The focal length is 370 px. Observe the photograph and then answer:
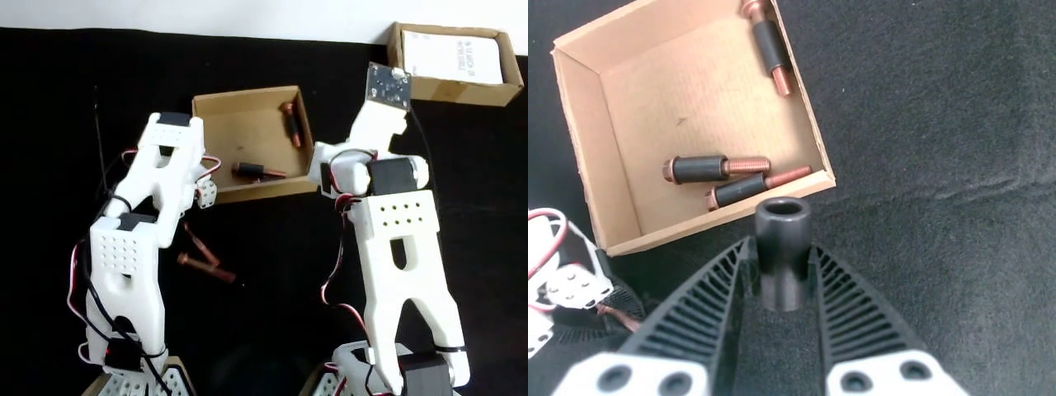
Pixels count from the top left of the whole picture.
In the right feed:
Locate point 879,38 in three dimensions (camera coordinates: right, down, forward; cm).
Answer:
(5.4, -10.9, 25.5)

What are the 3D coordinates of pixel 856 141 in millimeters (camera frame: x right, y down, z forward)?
(37, -38, 250)

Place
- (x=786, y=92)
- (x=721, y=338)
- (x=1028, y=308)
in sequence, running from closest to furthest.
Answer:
(x=721, y=338) < (x=1028, y=308) < (x=786, y=92)

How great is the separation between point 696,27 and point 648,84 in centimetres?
5.6

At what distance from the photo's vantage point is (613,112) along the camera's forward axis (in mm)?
288

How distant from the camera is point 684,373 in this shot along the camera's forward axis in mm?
74

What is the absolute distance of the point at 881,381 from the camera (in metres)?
0.07

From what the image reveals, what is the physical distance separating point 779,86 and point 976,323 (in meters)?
0.20

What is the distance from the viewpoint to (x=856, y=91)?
0.25m

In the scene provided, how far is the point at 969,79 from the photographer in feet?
0.79

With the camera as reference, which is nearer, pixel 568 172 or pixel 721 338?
pixel 721 338

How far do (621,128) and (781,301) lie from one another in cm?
22.2

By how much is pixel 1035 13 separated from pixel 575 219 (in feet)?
1.17

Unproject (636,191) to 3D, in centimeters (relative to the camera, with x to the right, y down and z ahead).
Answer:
(-12.4, -0.5, 28.0)

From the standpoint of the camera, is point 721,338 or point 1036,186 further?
point 1036,186

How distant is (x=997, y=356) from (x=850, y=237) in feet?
0.36

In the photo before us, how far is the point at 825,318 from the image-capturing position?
96 millimetres

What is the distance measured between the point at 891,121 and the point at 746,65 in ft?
0.37

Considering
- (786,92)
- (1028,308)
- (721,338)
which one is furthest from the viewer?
(786,92)

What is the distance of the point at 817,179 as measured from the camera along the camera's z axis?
21.8 centimetres

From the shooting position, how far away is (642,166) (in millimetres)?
281

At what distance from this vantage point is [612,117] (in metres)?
0.29
